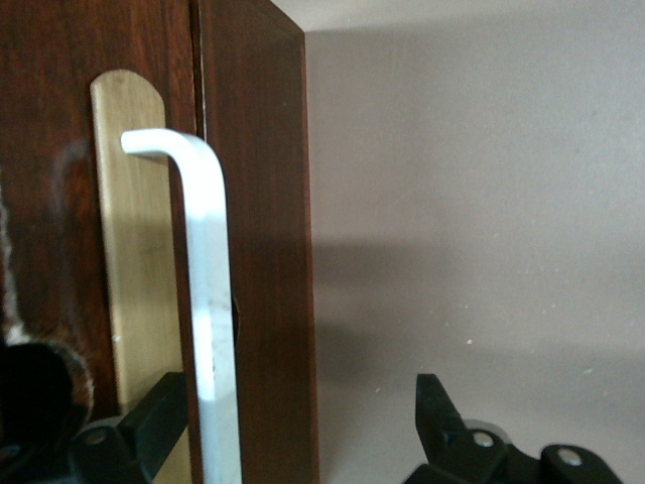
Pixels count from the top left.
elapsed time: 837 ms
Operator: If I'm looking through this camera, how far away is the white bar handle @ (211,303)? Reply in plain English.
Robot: The depth is 126 mm.
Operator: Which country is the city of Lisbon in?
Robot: Portugal
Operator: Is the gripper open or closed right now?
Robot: It's open.
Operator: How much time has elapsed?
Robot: 837 ms
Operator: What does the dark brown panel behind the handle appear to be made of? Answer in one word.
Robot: Wood
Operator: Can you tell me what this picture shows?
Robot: A white bar handle on a pale backing plate is attached to dark brown wood beside a plain grey surface, with two black gripper fingers at the bottom.
